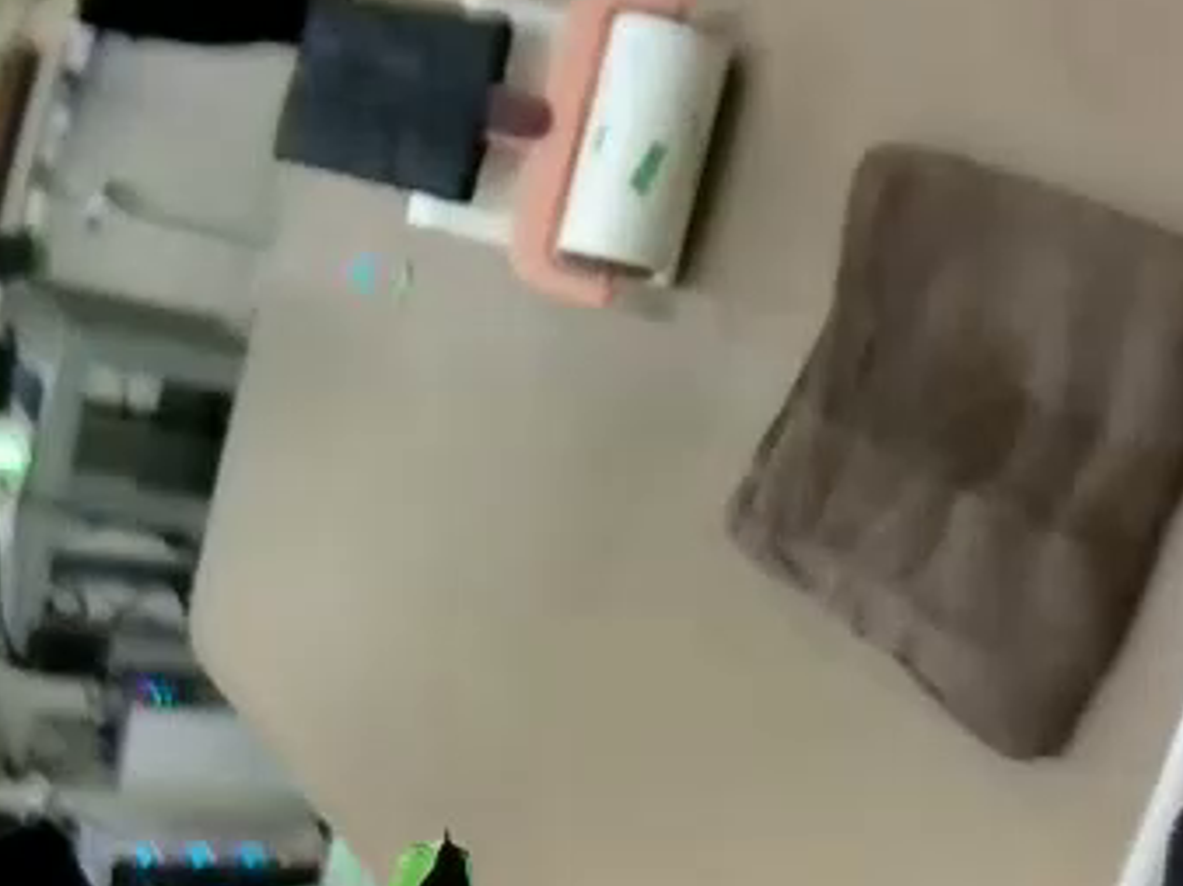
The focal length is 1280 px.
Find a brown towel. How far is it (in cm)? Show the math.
Position in the image: (985, 446)
Endpoints: (896, 656), (1078, 201)
Size in the image = √((1078 - 896)² + (656 - 201)²) = 490 px
Physical size ≈ 15.4 cm
Depth = focal length × physical size / size in the image = 1280 × 15.4 / 490 = 40.2 cm
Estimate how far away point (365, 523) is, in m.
0.72
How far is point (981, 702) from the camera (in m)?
0.36
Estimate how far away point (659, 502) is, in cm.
51.9
